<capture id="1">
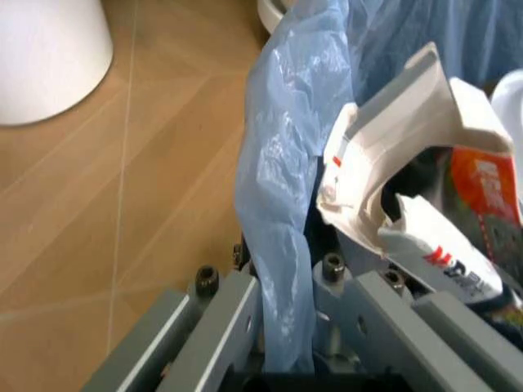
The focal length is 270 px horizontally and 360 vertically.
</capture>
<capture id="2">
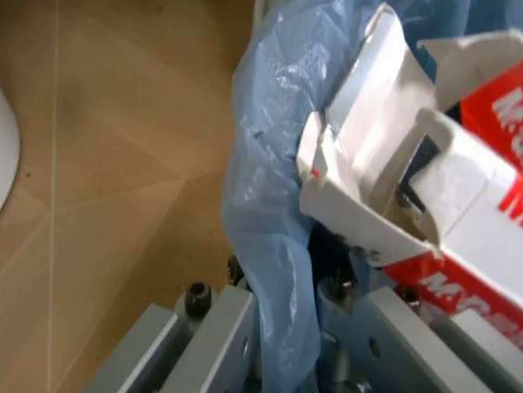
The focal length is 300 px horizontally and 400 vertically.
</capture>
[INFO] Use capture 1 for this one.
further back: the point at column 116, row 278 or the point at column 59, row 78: point at column 59, row 78
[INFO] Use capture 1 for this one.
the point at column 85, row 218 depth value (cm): 49.6
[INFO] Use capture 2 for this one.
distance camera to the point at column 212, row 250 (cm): 45.7
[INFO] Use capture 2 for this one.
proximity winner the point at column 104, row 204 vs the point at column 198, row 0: point at column 104, row 204
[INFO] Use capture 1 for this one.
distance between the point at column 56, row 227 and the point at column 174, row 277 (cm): 23.6
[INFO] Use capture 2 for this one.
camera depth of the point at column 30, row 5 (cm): 61.2
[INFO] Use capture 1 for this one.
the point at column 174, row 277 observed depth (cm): 46.2
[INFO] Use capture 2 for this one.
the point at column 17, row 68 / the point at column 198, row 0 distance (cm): 37.3
